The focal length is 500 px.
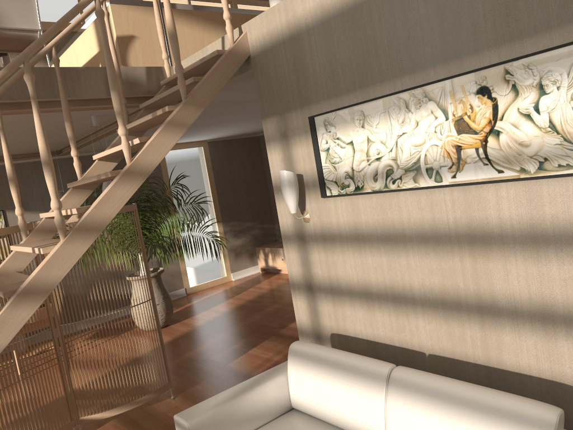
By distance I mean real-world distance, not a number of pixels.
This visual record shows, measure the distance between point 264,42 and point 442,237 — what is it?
1.67 m

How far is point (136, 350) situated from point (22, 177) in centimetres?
286

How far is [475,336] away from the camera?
237 cm

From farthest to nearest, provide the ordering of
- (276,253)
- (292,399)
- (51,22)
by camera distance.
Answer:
(276,253) > (51,22) > (292,399)

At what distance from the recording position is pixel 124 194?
107 inches

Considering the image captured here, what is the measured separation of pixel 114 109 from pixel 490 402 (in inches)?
91.1

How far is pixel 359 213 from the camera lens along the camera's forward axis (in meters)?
2.80

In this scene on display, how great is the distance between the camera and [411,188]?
8.09 ft

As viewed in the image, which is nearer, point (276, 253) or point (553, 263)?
point (553, 263)

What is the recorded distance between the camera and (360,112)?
2.63m

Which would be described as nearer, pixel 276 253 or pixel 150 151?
pixel 150 151

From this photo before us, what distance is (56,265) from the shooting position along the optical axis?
98.3 inches

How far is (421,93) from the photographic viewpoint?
2.33 metres

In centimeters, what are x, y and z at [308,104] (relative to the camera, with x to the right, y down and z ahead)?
(13, -66, 295)

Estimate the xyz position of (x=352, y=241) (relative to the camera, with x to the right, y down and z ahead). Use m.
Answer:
(0.38, 0.15, 2.88)

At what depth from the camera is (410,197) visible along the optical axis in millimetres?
2505

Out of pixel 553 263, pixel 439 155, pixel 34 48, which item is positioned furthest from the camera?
pixel 34 48

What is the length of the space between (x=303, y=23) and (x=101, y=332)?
5.23 m

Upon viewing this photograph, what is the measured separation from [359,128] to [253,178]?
20.4ft

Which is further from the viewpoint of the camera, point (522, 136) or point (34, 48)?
point (34, 48)

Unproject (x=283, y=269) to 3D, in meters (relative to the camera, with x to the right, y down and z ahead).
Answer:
(-0.04, 0.88, 8.12)

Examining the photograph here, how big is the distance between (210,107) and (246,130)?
2995mm

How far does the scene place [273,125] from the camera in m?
3.23
